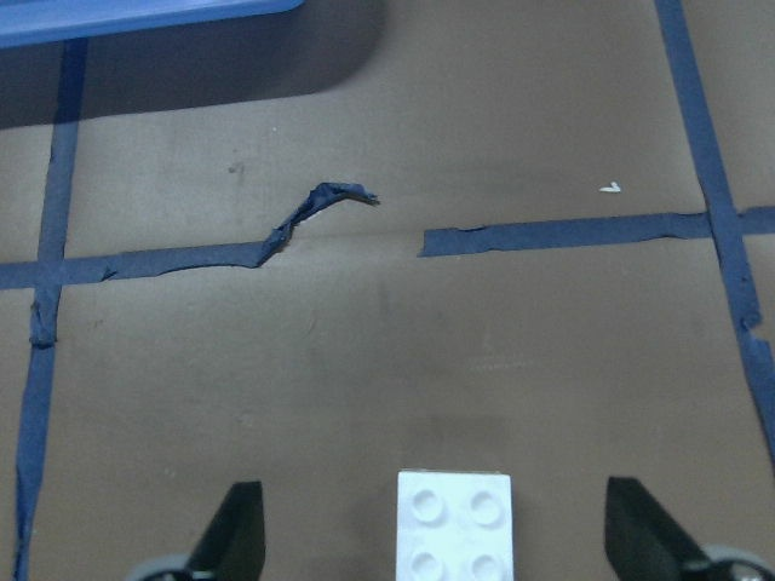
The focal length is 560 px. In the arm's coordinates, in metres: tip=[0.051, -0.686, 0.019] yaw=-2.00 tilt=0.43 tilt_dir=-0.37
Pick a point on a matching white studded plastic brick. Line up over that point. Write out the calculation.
Matching white studded plastic brick: at (453, 513)
Where the gripper would land: (431, 493)
Offset right in the image ≈ 0.006 m
Offset up in the image ≈ -0.005 m
Image right, in the arm's axes = (cos(yaw), sin(yaw)) = (cos(-2.00), sin(-2.00)) = (-0.416, -0.909)
Image up, in the arm's axes = (-sin(yaw), cos(yaw)) = (0.909, -0.416)
Move = offset right · image right + offset up · image up = 0.006 · (-0.416, -0.909) + (-0.005) · (0.909, -0.416) = (-0.007, -0.003) m
New position = tip + move = (0.051, -0.686) + (-0.007, -0.003) = (0.044, -0.689) m
Distance to move = √((-0.007)² + (-0.003)²) = 0.008 m
Lined up to begin with (within 0.02 m)? 0.008 < 0.02, so yes
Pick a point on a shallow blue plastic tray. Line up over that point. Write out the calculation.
Shallow blue plastic tray: at (28, 21)
Where the gripper would land: (431, 493)
Offset right in the image ≈ -0.135 m
Offset up in the image ≈ 0.159 m
Image right, in the arm's axes = (cos(yaw), sin(yaw)) = (cos(-2.00), sin(-2.00)) = (-0.416, -0.909)
Image up, in the arm's axes = (-sin(yaw), cos(yaw)) = (0.909, -0.416)
Move = offset right · image right + offset up · image up = -0.135 · (-0.416, -0.909) + 0.159 · (0.909, -0.416) = (0.201, 0.057) m
New position = tip + move = (0.051, -0.686) + (0.201, 0.057) = (0.252, -0.629) m
Distance to move = √(0.201² + 0.057²) = 0.209 m
Lined up to begin with (within 0.02 m)? 0.209 ≥ 0.02, so no
